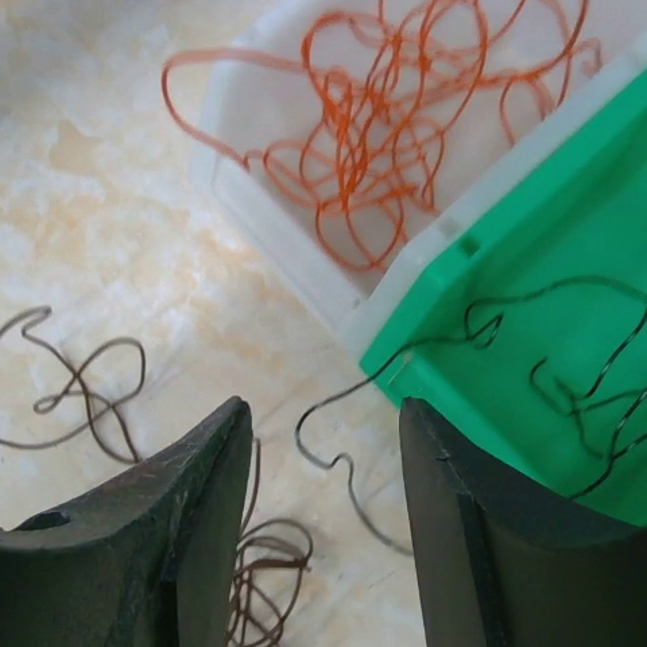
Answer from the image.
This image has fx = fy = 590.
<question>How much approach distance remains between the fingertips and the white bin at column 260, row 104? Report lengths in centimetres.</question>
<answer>15.4</answer>
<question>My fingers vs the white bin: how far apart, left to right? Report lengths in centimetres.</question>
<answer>left: 3.1</answer>
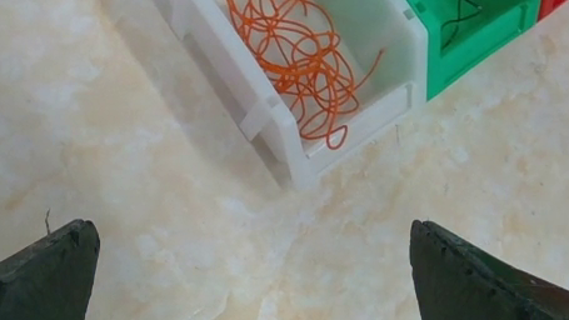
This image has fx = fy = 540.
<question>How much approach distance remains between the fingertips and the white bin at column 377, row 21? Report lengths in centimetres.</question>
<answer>23.3</answer>
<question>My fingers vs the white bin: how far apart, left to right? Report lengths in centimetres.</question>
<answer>right: 8.6</answer>
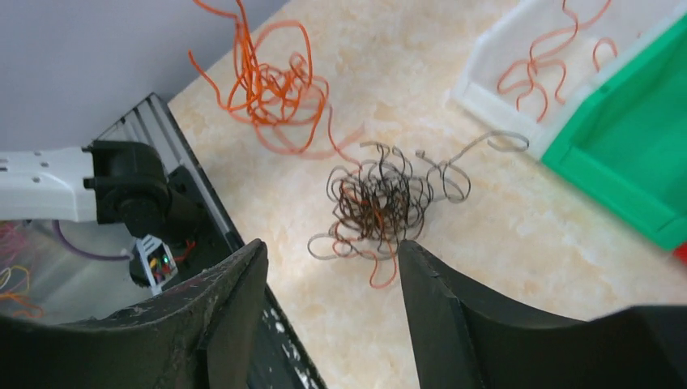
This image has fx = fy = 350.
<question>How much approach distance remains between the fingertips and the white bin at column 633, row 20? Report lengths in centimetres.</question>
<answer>27.1</answer>
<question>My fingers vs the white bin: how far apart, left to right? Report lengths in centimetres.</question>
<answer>right: 29.0</answer>
